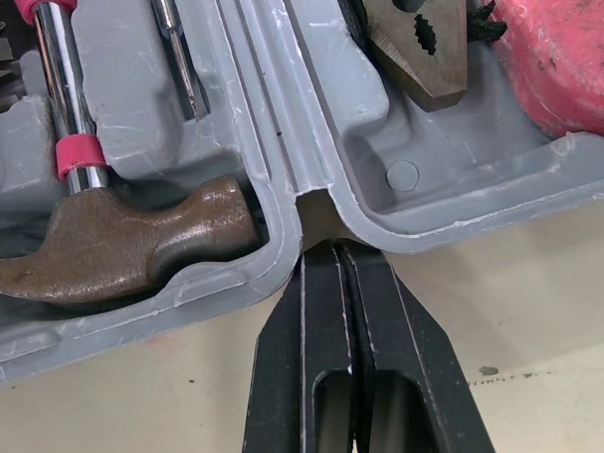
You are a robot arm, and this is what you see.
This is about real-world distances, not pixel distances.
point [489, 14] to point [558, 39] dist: 1.9cm
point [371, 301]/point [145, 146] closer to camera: point [371, 301]
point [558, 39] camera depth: 8.5cm
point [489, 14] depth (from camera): 9.6cm
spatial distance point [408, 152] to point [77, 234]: 8.1cm
